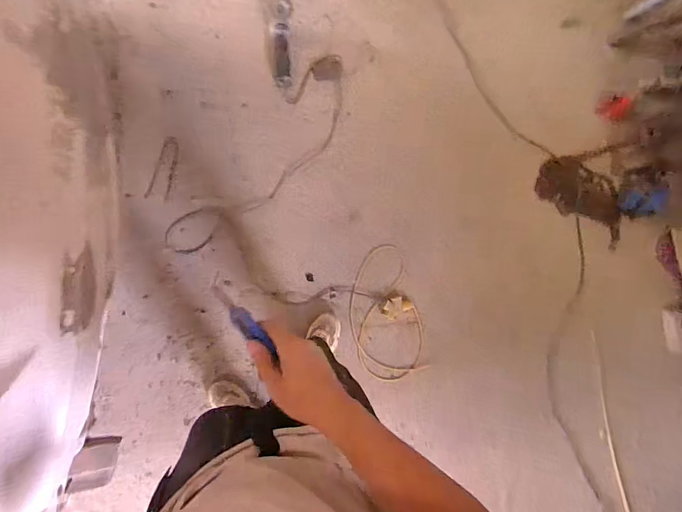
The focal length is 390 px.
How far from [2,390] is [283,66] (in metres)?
1.336

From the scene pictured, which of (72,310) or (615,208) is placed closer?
(72,310)

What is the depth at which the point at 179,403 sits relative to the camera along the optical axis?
1.378 m

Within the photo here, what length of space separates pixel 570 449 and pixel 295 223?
145.1 cm

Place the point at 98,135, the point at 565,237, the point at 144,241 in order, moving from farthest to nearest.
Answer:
the point at 565,237, the point at 144,241, the point at 98,135

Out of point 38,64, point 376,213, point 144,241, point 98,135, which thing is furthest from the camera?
point 376,213

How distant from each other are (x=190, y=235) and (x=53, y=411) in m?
0.830

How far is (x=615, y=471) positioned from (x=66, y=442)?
191.3 cm

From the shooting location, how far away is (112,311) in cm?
135.4

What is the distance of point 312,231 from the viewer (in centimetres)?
145.9

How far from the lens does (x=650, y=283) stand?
1669 millimetres

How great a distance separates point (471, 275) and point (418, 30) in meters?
1.193

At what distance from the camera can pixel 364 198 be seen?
1559mm

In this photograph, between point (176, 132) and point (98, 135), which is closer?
point (98, 135)

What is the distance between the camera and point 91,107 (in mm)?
782

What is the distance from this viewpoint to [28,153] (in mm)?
566

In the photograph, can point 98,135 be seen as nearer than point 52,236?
No

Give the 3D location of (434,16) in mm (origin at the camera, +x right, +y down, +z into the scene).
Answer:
(418, -1064, 1744)

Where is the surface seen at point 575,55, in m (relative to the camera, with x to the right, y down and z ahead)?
(1.044, -0.893, 1.745)

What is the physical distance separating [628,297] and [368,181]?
1.249 meters

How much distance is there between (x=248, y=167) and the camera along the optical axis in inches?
56.75

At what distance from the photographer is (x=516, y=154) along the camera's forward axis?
1.826m

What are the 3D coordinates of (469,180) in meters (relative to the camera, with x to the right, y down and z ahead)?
(0.655, -0.386, 2.000)
